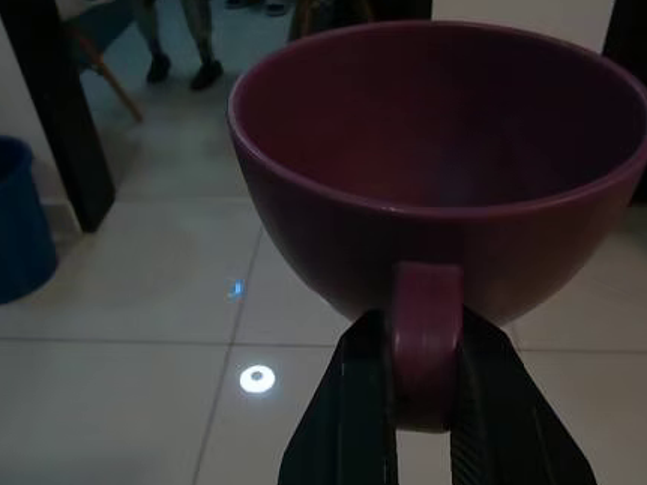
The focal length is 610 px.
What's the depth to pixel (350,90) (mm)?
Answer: 169
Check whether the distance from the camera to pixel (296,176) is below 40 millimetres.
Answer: no
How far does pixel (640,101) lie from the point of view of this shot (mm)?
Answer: 118
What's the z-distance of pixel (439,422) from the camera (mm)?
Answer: 90
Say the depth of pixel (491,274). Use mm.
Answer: 101
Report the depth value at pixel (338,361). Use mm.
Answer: 84
